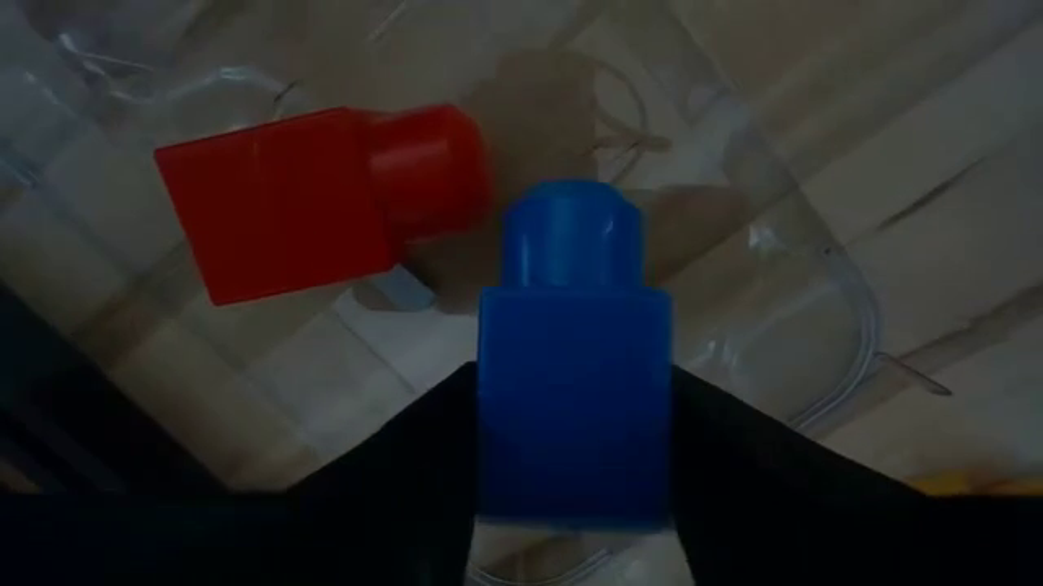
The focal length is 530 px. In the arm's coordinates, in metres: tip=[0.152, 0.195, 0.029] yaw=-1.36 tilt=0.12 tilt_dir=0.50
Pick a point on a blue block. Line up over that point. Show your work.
Blue block: at (569, 375)
Spot straight below the gripper: (574, 389)
Gap right in the picture ~ -0.003 m
Gap up in the picture ~ 0.011 m
Picture right, in the arm's axes = (cos(yaw), sin(yaw)) = (cos(-1.36), sin(-1.36)) = (0.209, -0.978)
Picture up, in the arm's axes = (-sin(yaw), cos(yaw)) = (0.978, 0.209)
Move = gap right * picture right + gap up * picture up = -0.003 * (0.209, -0.978) + 0.011 * (0.978, 0.209) = (0.010, 0.005) m
New position = tip + move = (0.152, 0.195) + (0.010, 0.005) = (0.162, 0.200) m
Distance to move = sqrt(0.010**2 + 0.005**2) = 0.011 m
Lined up to begin with (within 0.02 m)? 0.011 < 0.02, so yes
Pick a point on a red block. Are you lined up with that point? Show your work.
Red block: at (310, 194)
Spot straight below the gripper: (574, 389)
Gap right in the picture ~ -0.051 m
Gap up in the picture ~ 0.040 m
Picture right, in the arm's axes = (cos(yaw), sin(yaw)) = (cos(-1.36), sin(-1.36)) = (0.209, -0.978)
Picture up, in the arm's axes = (-sin(yaw), cos(yaw)) = (0.978, 0.209)
Move = gap right * picture right + gap up * picture up = -0.051 * (0.209, -0.978) + 0.040 * (0.978, 0.209) = (0.028, 0.058) m
New position = tip + move = (0.152, 0.195) + (0.028, 0.058) = (0.180, 0.253) m
Distance to move = sqrt(0.028**2 + 0.058**2) = 0.064 m
Lined up (within 0.02 m)? 0.064 >= 0.02, so no
